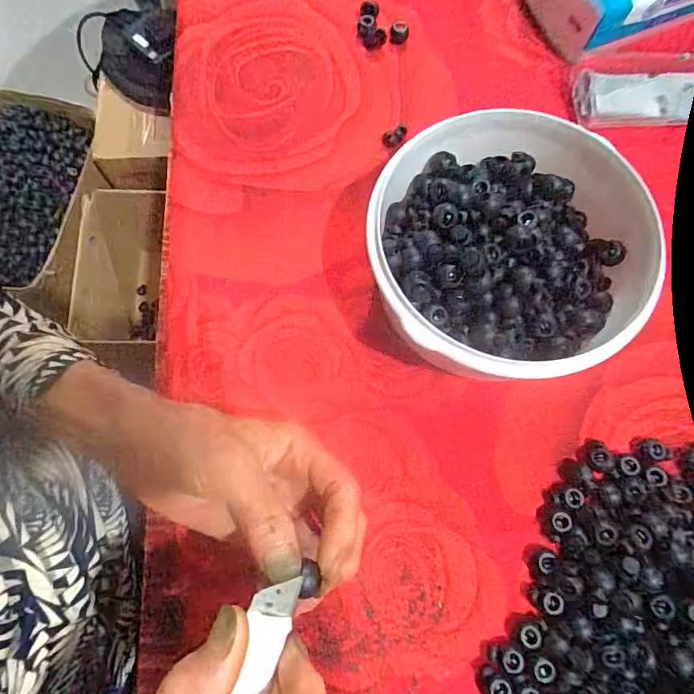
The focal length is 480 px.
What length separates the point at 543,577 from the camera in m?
0.277

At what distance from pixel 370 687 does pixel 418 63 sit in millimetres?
434

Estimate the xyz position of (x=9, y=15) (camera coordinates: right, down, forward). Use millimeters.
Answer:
(-1083, -1062, 1529)

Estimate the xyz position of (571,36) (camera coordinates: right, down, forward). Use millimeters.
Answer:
(175, -243, 373)

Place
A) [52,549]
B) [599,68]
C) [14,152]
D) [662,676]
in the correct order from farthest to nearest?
1. [14,152]
2. [599,68]
3. [52,549]
4. [662,676]

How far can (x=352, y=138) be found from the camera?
0.367 meters

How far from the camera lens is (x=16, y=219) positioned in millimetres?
674

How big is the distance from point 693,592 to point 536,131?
0.271m

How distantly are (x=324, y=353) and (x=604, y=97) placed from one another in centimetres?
29.1

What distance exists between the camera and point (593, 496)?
288 millimetres

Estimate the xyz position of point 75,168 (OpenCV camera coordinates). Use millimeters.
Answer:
(-395, -261, 696)

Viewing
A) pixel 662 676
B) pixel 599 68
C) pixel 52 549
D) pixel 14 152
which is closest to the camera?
pixel 662 676

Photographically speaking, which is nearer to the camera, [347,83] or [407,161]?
[407,161]

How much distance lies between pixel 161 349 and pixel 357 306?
0.137 m

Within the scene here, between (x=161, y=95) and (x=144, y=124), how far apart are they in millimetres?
52

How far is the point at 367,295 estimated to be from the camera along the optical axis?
33.4 centimetres

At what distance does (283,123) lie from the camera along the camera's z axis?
0.370 meters

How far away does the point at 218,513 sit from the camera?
249 mm

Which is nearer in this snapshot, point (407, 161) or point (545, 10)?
point (407, 161)

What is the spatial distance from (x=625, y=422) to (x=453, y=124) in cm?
21.8

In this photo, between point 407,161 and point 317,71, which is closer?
point 407,161

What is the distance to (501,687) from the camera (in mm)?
260

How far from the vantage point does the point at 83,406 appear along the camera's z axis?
25.9 centimetres
